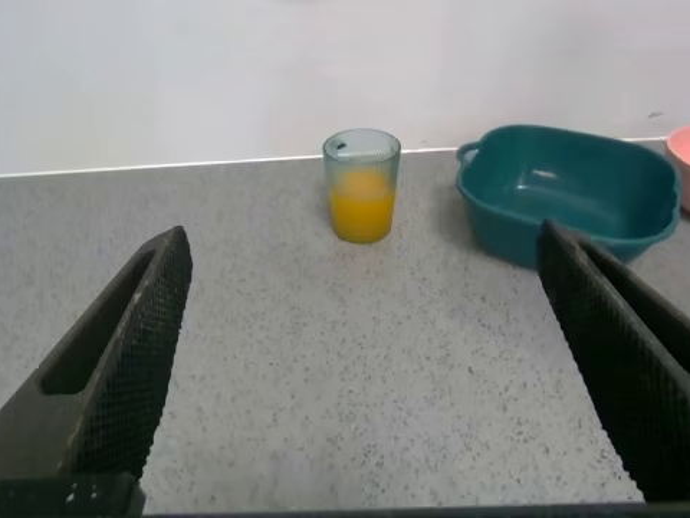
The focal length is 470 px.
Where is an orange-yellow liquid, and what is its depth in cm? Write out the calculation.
Location: (361, 196)
Opposite edges: (331, 205), (393, 205)
Apparent size = 393 - 331 = 62 px
True size ≈ 6.9 cm
Distance from the camera = focal length · true size / apparent size = 470 · 6.9 / 62 = 52.3 cm
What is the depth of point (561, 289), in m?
0.110
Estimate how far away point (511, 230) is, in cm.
45.3
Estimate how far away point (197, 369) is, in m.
0.418
